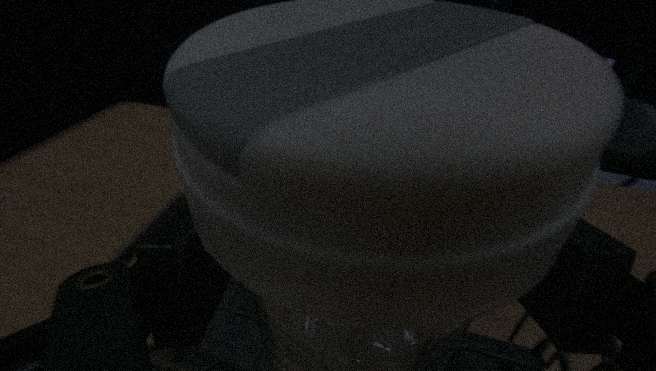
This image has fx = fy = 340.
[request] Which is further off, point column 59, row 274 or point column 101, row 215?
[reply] Point column 101, row 215.
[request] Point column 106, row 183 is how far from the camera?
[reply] 38.4 centimeters.
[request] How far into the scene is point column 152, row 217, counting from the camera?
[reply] 34.0 centimeters.
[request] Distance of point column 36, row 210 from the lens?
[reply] 34.6 centimeters.
